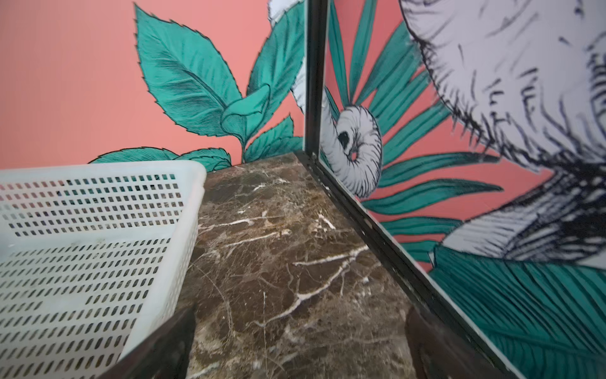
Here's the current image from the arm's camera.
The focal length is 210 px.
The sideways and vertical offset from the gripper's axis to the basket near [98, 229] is 318 millimeters left and 105 millimeters down.
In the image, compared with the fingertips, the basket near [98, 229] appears higher.
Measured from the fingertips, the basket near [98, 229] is 394 millimeters away.
